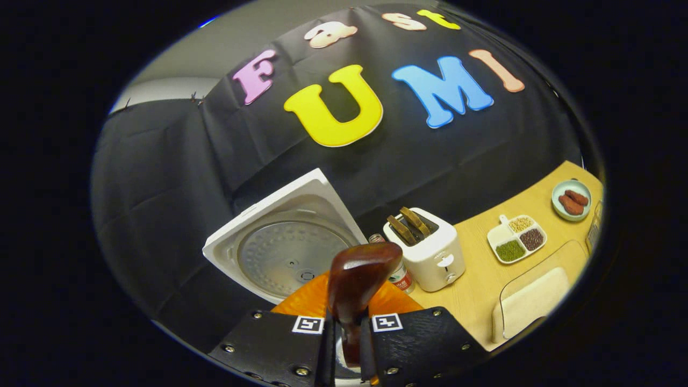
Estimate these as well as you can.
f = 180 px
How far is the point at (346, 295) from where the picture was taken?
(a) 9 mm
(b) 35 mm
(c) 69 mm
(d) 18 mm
c
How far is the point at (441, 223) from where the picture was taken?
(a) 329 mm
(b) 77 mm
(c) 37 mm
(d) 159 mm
a
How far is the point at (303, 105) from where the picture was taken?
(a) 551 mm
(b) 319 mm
a
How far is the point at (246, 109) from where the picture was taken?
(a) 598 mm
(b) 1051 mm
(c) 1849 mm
a
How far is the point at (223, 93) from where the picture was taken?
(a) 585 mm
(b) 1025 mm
a
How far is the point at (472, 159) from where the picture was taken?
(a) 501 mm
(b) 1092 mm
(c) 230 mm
a
